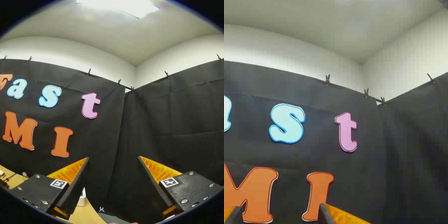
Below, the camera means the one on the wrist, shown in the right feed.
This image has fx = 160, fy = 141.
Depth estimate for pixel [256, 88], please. It's 64.7 cm away.
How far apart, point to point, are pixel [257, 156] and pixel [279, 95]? Approximately 32.9 cm.
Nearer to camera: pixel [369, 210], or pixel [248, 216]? Pixel [248, 216] is nearer the lens.
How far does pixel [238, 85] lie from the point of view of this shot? 60.4 cm, roughly.
